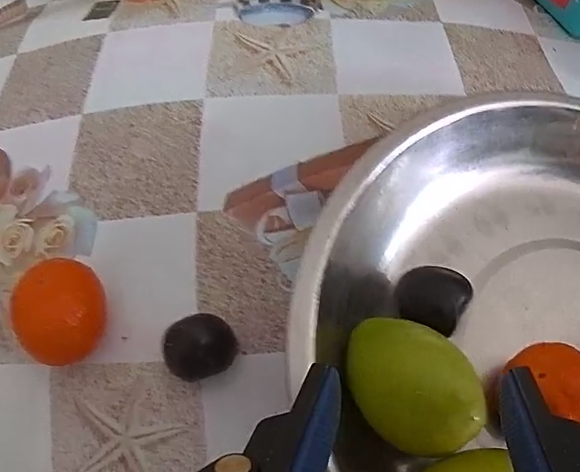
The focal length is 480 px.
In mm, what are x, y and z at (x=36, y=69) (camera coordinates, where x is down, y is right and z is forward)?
(-97, -158, 247)

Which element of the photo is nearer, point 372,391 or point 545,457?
point 545,457

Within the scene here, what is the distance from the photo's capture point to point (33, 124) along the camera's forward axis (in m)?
0.23

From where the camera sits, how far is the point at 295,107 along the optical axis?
22.6 cm

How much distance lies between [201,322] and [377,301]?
6.6cm

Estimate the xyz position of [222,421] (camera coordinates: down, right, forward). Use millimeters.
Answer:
(66, -27, 165)

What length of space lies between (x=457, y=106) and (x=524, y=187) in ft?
0.18

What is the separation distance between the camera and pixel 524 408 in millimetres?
88

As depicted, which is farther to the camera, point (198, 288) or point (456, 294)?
point (198, 288)

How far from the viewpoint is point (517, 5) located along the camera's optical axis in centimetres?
27.4

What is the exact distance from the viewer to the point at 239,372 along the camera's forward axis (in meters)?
0.17

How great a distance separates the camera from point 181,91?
23.2cm

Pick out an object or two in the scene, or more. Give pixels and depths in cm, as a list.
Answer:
- green mango (413,385): 13.7 cm

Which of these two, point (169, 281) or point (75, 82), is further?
point (75, 82)

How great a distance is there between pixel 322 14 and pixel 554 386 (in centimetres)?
23.0

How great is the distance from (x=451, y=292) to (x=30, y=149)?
0.21 metres

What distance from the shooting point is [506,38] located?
0.835 ft

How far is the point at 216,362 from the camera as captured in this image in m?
0.16
